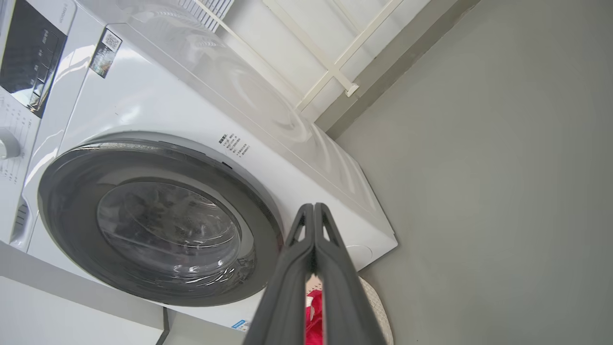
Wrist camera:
**Do you think pixel (x=110, y=28) or pixel (x=286, y=44) is closer to the camera?**
Pixel (x=110, y=28) is nearer.

**How far is pixel (x=362, y=86) from me, looking through this camera?**
Somewhere near 126.2 cm.

**What is the depth separation between pixel (x=200, y=224) and pixel (x=300, y=34), the farther of the two?**
Around 57.7 cm deeper.

**Estimate the camera's range to pixel (x=457, y=234).**
It's 53.5 cm away.

